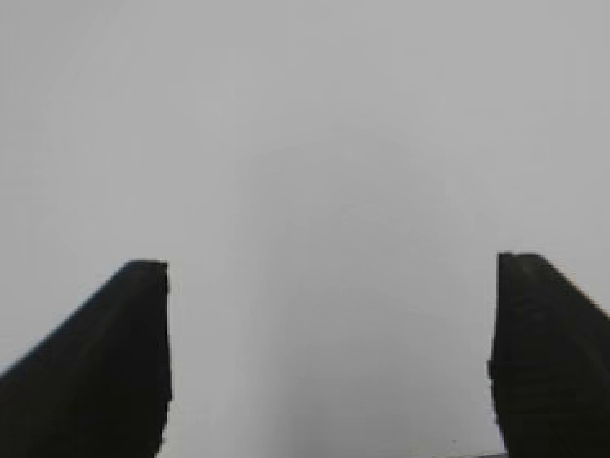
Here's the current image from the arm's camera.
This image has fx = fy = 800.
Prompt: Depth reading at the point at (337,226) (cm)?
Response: 39.7

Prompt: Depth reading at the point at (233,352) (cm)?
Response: 36.5

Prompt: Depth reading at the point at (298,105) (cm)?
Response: 43.6

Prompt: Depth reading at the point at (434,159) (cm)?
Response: 41.7

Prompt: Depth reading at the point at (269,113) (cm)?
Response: 43.3

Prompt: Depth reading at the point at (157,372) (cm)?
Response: 11.4

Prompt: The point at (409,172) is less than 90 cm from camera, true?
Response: Yes.

